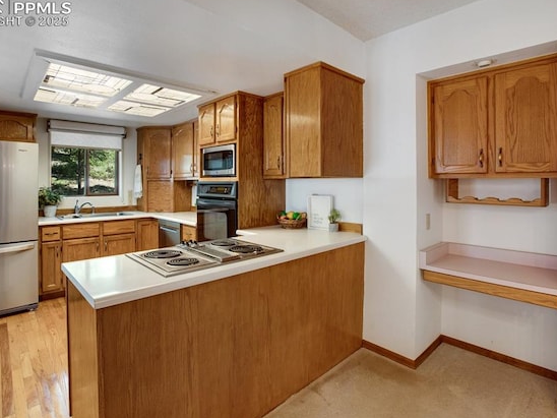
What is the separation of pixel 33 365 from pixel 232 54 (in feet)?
8.84

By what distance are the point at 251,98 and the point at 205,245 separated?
1592 millimetres

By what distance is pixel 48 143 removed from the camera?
14.1ft

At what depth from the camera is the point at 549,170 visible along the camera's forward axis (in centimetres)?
208

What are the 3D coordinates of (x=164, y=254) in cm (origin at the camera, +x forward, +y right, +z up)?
(198, -70, -28)

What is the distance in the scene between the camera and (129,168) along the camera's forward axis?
5.01 metres

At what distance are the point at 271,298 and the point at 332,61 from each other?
1.71 metres

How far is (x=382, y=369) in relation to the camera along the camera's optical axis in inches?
97.1

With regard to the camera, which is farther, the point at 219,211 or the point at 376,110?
the point at 219,211

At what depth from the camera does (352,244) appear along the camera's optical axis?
2613mm

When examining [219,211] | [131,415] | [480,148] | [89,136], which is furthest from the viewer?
[89,136]

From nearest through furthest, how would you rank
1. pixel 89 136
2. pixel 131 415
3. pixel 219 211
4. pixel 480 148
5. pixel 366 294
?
pixel 131 415 < pixel 480 148 < pixel 366 294 < pixel 219 211 < pixel 89 136

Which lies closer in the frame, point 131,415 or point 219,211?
point 131,415

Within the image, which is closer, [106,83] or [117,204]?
[106,83]

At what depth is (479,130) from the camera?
2335 millimetres

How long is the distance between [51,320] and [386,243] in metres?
3.30

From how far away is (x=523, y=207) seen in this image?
8.02 feet

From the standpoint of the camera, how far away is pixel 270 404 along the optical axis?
2.00 meters

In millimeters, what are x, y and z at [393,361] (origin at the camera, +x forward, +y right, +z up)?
(2573, 888, -1176)

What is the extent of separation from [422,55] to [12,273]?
4299mm

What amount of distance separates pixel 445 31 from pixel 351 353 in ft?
8.08

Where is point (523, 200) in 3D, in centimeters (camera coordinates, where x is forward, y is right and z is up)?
(237, 173, 6)

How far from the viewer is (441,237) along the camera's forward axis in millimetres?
2827
